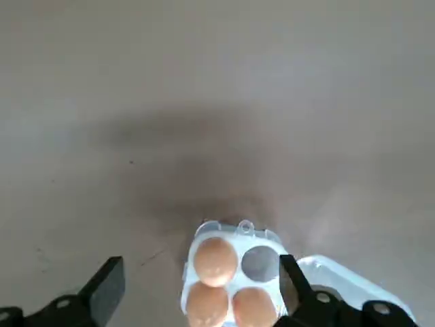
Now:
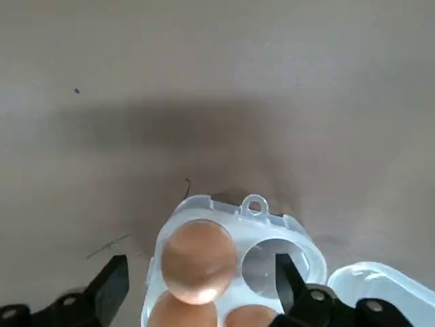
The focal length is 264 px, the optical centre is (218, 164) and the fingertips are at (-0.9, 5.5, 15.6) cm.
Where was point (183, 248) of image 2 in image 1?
[206, 255]
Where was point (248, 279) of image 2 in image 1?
[246, 272]
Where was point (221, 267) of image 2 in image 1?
[228, 265]
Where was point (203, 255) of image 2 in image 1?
[217, 258]
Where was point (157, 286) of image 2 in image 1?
[192, 279]
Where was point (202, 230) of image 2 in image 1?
[215, 244]
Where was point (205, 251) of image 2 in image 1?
[218, 256]
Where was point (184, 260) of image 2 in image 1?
[207, 262]
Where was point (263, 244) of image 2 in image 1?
[252, 249]
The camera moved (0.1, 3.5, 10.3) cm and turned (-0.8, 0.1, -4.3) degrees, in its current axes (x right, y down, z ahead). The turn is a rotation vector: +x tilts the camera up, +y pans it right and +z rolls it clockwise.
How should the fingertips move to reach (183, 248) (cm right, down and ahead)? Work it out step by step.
In image 1: (206, 255)
Lens distortion: small
Without the rotation = (206, 255) rotated by (0.8, -0.1, 4.3) degrees = (199, 250)
Shift in x = 199 - 183 = 16 px
Pixels from centre = 199 - 218 = -19 px
Depth = (focal length × move right - pixels from centre × move ahead) / shift = (264 × 0.1 - (-19) × 10.3) / 16 = (26.4 - (-195.7)) / 16 = 222.1 / 16 = 13.9 cm
Right of the camera = (x - centre x) × depth / focal length = (183 - 218) × 13.9 / 264 = -1.8 cm
Down from the camera = (y - centre y) × depth / focal length = (248 - 164) × 13.9 / 264 = 4.4 cm
From the fingertips = (right, down, depth) - fingertips = (-1.8, 4.4, 13.9) - (-0.9, 5.5, 15.6) = (-0.9, -1.1, -1.7) cm
Between the fingers? maybe
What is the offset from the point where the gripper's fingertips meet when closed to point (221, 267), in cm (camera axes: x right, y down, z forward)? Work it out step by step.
In image 1: (228, 265)
Lens distortion: small
Without the rotation = (228, 265) rotated by (0.8, -0.1, 4.3) degrees = (220, 261)
Shift in y = 261 - 267 = -6 px, too small to triangulate
Estimated depth ≈ 13.8 cm
Right of the camera = (x - centre x) × depth / focal length = (221 - 218) × 13.8 / 264 = 0.2 cm
Down from the camera = (y - centre y) × depth / focal length = (267 - 164) × 13.8 / 264 = 5.4 cm
From the fingertips = (right, down, depth) - fingertips = (0.2, 5.4, 13.8) - (-0.9, 5.5, 15.6) = (1.1, -0.1, -1.8) cm
Between the fingers? yes
